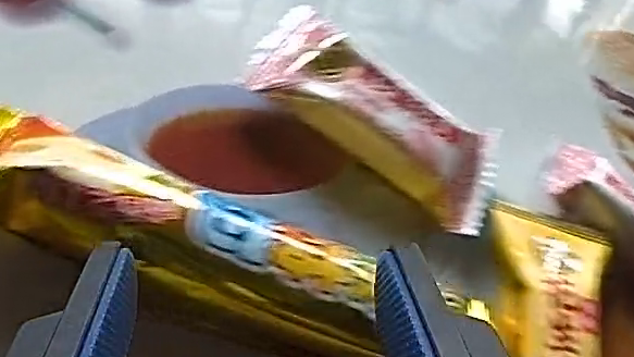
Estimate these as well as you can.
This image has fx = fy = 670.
### When a scanner sweeps this picture from top to bottom, does it reach the red-white wafer pack at (375, 123) later than the long golden bar?
no

### Suppose the yellow pack at (555, 308) is rotated so it points at the red-white wafer pack at (375, 123). Does it then point left or right in the camera's view?
left

### Should the camera pan left to bring the long golden bar to the centre of the shot?
yes

### If a cloth is pulled across the picture starting from the left edge, which gets covered first: the yellow pack at (555, 308) or the long golden bar?
the long golden bar

